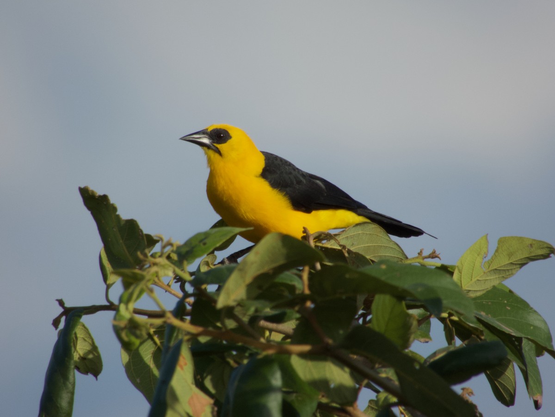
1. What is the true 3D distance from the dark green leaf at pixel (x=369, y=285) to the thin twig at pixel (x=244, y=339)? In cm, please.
9.6 cm.
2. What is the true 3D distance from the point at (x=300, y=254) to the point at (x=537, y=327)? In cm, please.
24.2 cm.
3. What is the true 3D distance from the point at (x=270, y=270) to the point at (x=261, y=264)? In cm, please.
0.9 cm.
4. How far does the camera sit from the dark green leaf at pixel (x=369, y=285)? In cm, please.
60.2 cm.
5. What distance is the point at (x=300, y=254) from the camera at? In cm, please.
60.9 cm.
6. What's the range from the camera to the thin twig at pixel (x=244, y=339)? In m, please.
0.605 m.
